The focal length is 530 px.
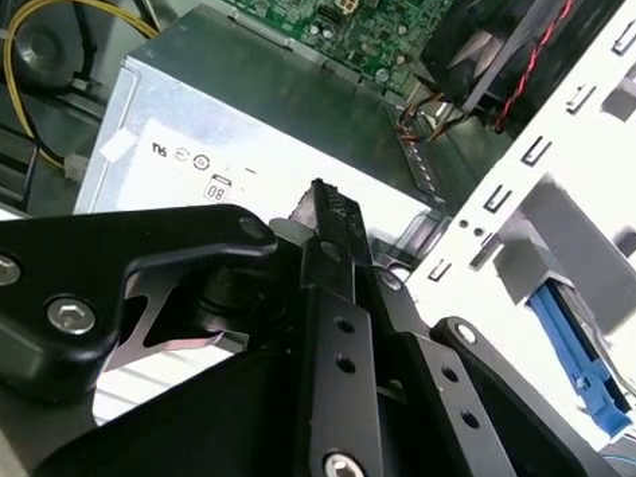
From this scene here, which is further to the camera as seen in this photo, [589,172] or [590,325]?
[589,172]

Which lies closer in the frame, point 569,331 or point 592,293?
point 592,293

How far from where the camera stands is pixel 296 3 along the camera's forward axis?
0.311 m

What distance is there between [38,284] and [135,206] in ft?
0.505

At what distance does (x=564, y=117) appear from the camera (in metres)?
0.188

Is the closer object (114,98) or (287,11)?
(114,98)

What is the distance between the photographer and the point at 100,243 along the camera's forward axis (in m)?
0.086

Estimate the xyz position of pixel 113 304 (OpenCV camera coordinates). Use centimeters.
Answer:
(-3.0, 1.0, 7.6)

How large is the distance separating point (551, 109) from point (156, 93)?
141mm

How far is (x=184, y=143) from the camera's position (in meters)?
0.206

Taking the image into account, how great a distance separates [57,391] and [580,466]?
0.080 meters

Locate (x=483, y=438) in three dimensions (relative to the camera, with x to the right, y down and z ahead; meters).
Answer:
(0.024, 0.030, 0.079)

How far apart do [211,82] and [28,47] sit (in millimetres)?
192

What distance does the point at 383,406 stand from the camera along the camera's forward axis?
0.088 metres

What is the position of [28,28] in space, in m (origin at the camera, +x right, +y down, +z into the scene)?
(-0.180, -0.131, 0.323)

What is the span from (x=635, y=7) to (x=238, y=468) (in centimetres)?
18.1

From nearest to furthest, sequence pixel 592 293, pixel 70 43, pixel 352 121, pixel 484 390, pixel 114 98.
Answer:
pixel 484 390
pixel 114 98
pixel 352 121
pixel 592 293
pixel 70 43

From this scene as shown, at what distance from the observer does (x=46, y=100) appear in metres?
0.339

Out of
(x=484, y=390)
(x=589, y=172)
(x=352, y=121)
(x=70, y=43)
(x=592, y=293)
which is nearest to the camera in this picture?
(x=484, y=390)

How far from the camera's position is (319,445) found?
64 millimetres

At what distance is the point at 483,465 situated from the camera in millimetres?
73

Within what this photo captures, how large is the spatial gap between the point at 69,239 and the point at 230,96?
0.450 feet

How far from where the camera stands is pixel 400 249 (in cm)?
22.9
